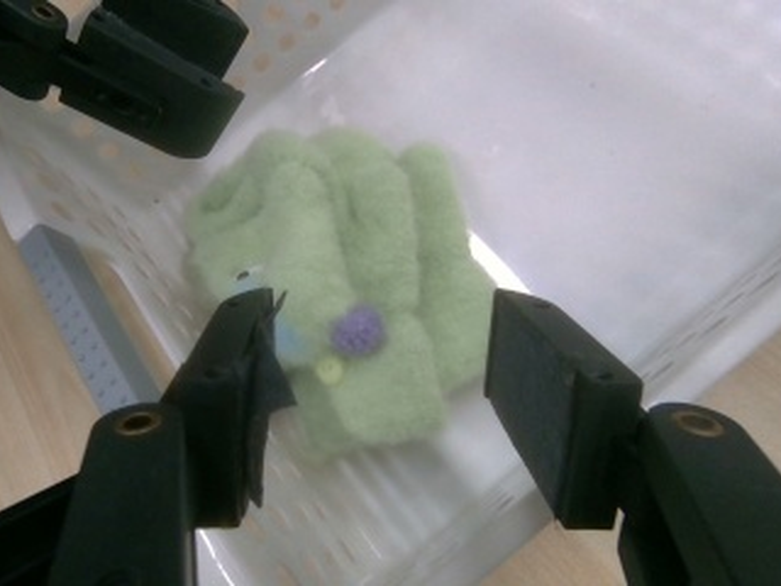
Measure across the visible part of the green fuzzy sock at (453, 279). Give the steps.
Physical span ≈ 8.7 cm
Endpoints: (438, 150), (466, 385)
Apparent span = √((466 − 438)² + (385 − 150)²) = 237 px
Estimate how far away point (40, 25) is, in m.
0.108
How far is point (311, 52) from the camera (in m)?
0.247
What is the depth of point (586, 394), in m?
0.069
